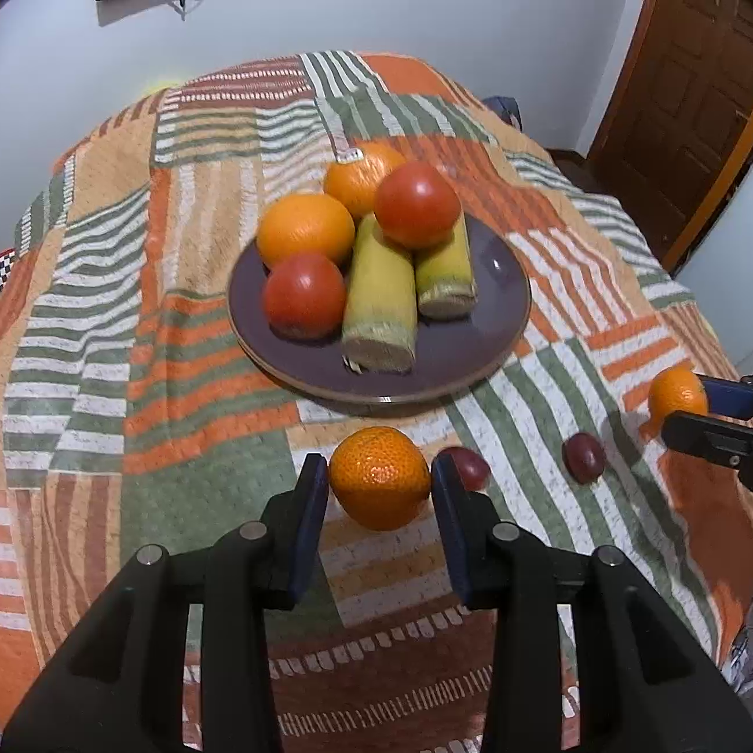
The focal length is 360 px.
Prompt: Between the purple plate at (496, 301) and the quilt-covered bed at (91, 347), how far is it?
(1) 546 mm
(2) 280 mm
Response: 2

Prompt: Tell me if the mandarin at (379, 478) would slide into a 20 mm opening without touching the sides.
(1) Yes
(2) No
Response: 2

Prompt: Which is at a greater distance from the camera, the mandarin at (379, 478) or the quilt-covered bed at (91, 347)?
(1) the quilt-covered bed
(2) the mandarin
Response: 1

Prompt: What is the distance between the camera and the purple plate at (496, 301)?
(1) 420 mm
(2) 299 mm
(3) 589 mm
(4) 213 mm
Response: 4

